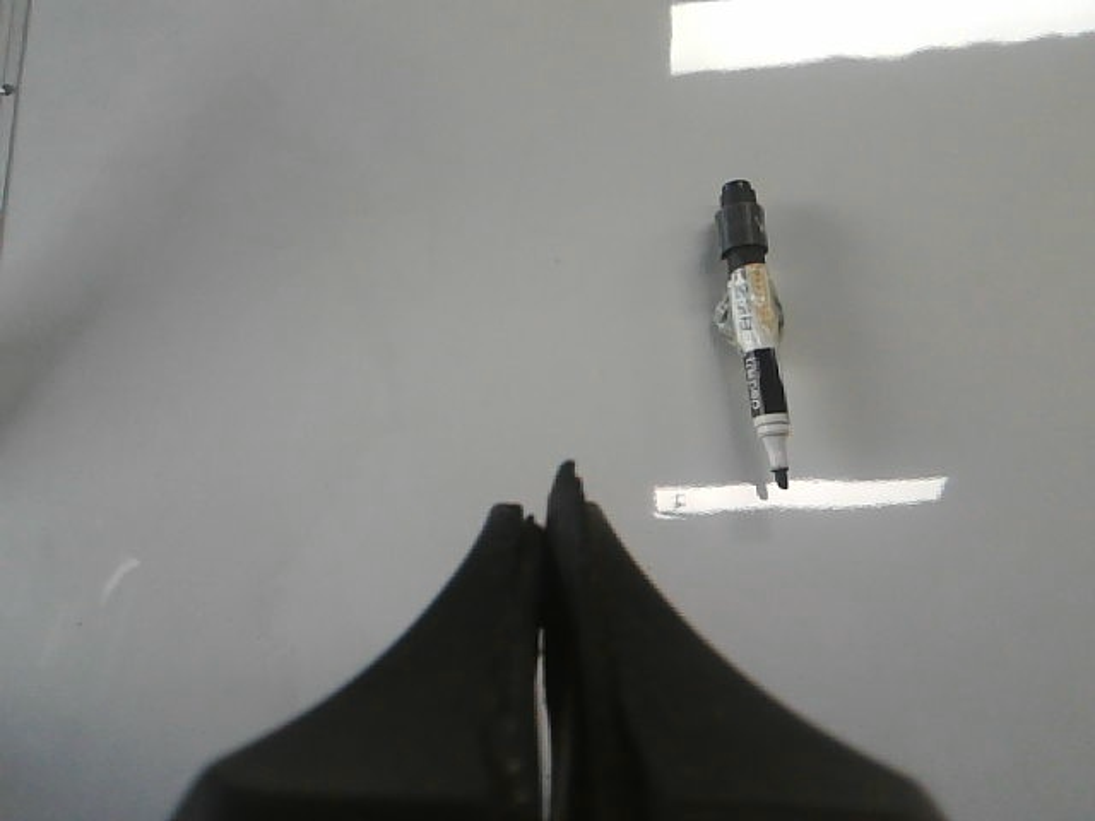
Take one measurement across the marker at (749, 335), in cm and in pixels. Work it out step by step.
Physical size: about 11.2 cm
Edges: (737, 180), (758, 437)
Apparent size = sqrt((758 - 737)^2 + (437 - 180)^2) = 258 px
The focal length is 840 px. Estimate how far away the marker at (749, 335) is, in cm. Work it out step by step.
Distance = focal length * physical size / apparent size = 840 * 11.2 / 258 = 36.5 cm
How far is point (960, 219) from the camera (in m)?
0.387
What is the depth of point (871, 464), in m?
0.362
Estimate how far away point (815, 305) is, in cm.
38.2
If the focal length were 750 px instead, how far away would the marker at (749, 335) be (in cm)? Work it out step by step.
Distance = focal length * physical size / apparent size = 750 * 11.2 / 258 = 32.6 cm
